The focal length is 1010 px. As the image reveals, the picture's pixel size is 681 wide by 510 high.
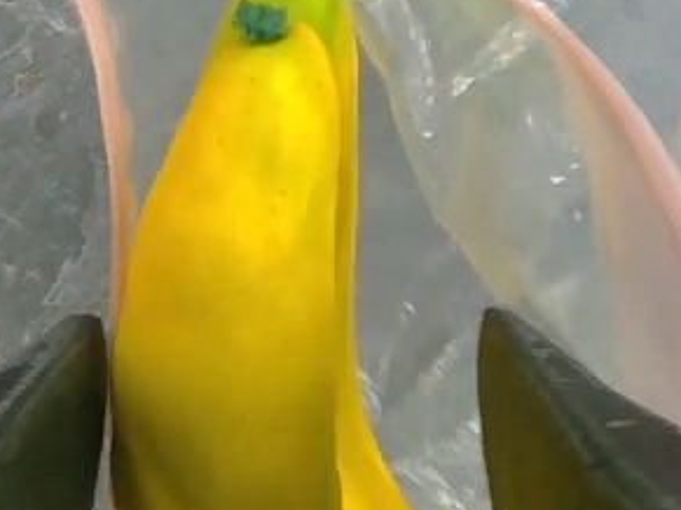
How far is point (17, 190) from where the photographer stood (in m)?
0.389

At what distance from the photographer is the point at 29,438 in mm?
104

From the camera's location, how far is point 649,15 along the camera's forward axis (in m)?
0.473

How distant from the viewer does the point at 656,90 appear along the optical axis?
0.465 meters

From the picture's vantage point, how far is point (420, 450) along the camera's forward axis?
40.2cm

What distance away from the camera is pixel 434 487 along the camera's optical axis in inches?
15.71

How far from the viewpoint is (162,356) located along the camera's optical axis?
12.3 cm

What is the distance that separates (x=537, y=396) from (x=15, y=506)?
5.5 centimetres

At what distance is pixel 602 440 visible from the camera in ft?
0.316

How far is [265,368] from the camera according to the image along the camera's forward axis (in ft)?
0.401

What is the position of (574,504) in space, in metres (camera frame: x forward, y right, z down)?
(0.098, 0.022, 0.023)

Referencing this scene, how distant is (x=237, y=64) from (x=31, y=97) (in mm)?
305

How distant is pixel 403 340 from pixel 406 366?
0.034 feet

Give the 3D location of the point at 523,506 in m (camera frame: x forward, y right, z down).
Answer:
(0.119, 0.021, 0.029)

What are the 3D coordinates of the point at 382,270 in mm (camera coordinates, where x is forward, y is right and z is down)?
(415, 17, 6)
